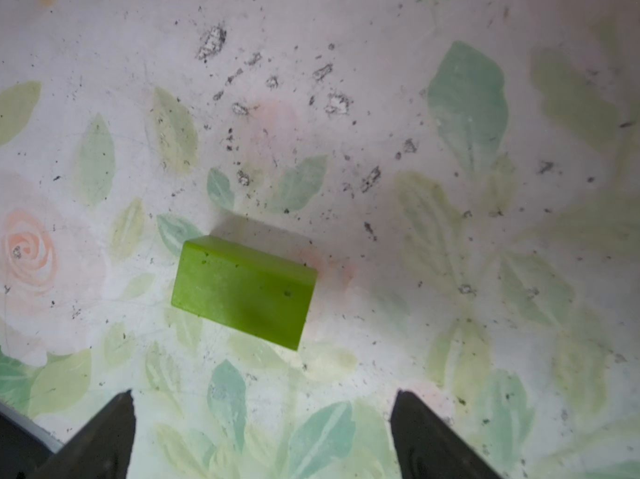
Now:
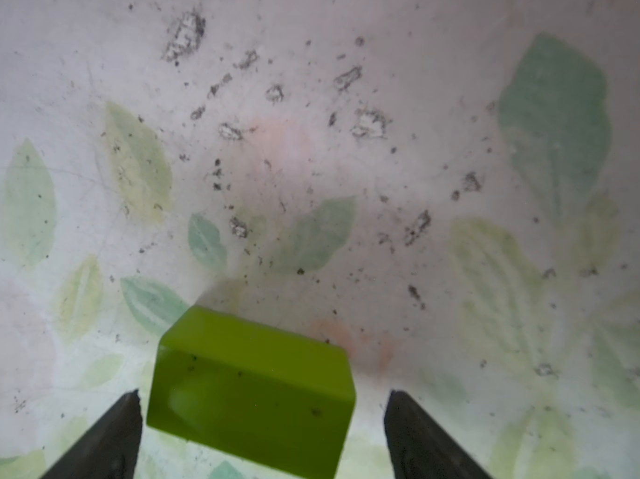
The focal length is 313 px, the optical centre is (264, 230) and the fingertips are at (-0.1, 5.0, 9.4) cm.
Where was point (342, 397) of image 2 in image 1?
[305, 283]
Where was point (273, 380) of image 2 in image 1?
[259, 271]
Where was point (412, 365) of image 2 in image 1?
[367, 284]
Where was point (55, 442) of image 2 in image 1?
[100, 342]
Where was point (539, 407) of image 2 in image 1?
[462, 319]
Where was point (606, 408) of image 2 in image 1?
[513, 320]
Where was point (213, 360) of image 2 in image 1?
[219, 256]
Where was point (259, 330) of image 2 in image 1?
[254, 252]
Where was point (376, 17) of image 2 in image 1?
[343, 30]
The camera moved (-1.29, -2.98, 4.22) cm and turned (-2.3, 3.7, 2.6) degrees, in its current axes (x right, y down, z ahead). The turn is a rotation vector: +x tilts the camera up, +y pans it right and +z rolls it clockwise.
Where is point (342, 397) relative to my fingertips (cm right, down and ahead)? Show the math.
Same point in image 1: (305, 283)
Lens distortion: small
Corrected for the turn = (305, 283) rotated by (2.3, -3.7, -2.6) degrees = (286, 268)
Shift in y = 268 - 397 = -129 px
Pixels from centre = 268 - 230 = 38 px
Depth = (focal length * move down - pixels from centre * move ahead) / shift = (313 * (-2.98) - 38 * 4.22) / (-129) = (-932.74 - 160.36) / (-129) = -1093.1 / (-129) = 8.5 cm
Right of the camera ~ 2.1 cm
Down from the camera ~ 4.2 cm
From the fingertips = (right, down, depth) - fingertips = (2.1, 4.2, 8.5) - (-0.1, 5.0, 9.4) = (2.2, -0.8, -0.9) cm
Would closing now pinch that exact spot? maybe
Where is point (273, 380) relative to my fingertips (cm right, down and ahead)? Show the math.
Same point in image 1: (259, 271)
Lens distortion: small
Corrected for the turn = (259, 271) rotated by (2.3, -3.7, -2.6) degrees = (240, 259)
Shift in y = 259 - 380 = -121 px
Pixels from centre = 259 - 230 = 29 px
Depth = (focal length * move down - pixels from centre * move ahead) / shift = (313 * (-2.98) - 29 * 4.22) / (-121) = (-932.74 - 122.38) / (-121) = -1055.12 / (-121) = 8.7 cm
Right of the camera ~ 0.3 cm
Down from the camera ~ 3.9 cm
From the fingertips = (right, down, depth) - fingertips = (0.3, 3.9, 8.7) - (-0.1, 5.0, 9.4) = (0.4, -1.1, -0.7) cm
Would closing now pinch that exact spot? maybe
